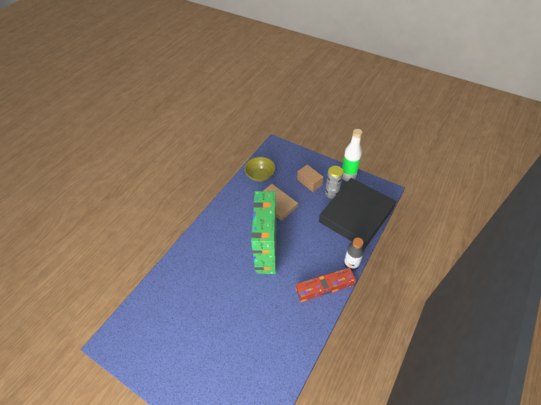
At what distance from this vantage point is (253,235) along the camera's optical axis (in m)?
1.059

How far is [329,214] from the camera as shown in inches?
50.76

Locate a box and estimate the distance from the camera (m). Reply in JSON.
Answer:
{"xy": [325, 284], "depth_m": 1.143}

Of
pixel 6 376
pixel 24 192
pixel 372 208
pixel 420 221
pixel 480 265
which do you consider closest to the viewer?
pixel 480 265

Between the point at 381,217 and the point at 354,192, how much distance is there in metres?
0.137

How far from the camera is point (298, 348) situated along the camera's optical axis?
1066 millimetres

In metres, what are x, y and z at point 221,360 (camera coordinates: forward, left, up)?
(1.054, 0.140, -0.451)

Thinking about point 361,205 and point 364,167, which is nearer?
point 361,205

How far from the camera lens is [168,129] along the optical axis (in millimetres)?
2782

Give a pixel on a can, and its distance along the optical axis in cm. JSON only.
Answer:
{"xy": [333, 181], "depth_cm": 130.6}

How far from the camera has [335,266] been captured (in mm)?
1221

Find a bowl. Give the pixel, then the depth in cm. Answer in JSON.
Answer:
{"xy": [260, 169], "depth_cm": 148.8}

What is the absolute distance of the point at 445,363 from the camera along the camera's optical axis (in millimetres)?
1018

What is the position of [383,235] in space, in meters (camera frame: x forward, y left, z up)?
(2.163, -0.664, -0.192)

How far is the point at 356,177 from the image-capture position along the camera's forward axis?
1.444m

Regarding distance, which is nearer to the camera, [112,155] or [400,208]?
[400,208]

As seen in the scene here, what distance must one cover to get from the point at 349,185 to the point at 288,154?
314 millimetres

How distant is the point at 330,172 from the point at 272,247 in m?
0.382

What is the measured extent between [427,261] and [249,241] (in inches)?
48.51

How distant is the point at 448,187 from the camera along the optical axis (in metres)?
2.361
